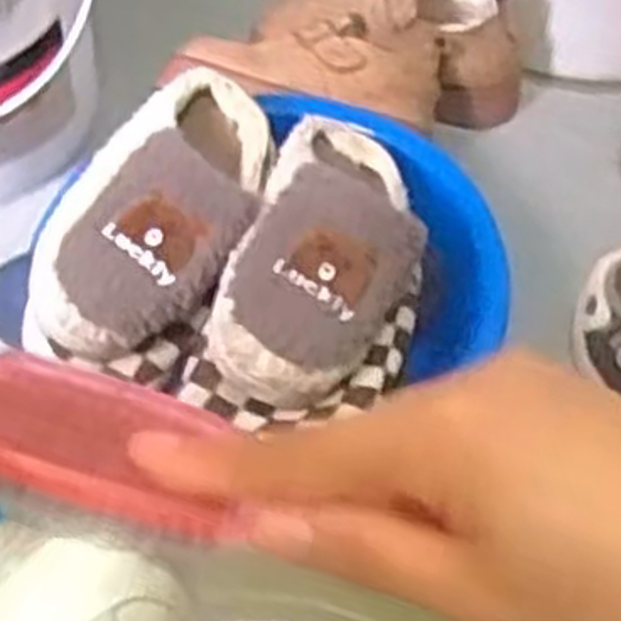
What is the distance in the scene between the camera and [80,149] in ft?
3.332

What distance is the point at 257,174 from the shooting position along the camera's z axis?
0.818m

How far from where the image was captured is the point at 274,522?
11.85 inches

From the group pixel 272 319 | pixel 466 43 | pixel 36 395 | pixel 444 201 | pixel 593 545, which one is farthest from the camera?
pixel 466 43

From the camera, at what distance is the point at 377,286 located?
2.488 feet

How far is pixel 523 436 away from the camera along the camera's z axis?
0.913 feet

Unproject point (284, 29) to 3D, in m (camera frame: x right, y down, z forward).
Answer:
(-0.022, -0.241, 1.003)

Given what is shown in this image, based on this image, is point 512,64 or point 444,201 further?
point 512,64

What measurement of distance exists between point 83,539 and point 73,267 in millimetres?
447

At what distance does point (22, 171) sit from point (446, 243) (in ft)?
1.227

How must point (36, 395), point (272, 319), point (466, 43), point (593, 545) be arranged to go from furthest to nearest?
1. point (466, 43)
2. point (272, 319)
3. point (36, 395)
4. point (593, 545)

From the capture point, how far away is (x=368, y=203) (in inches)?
29.90

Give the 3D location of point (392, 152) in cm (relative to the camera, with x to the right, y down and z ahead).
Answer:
(6.0, -11.7, 87.9)

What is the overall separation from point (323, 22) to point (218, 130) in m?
0.191

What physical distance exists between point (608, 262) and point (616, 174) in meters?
0.106

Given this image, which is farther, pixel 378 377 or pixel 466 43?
pixel 466 43

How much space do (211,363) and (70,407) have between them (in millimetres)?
429

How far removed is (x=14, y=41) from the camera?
0.869 metres

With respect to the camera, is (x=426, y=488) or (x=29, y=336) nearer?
(x=426, y=488)

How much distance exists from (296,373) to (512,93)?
0.403 m

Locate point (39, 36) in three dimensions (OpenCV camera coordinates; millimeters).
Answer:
(-209, -212, 887)

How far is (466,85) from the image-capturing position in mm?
1008

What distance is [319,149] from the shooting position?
2.814ft
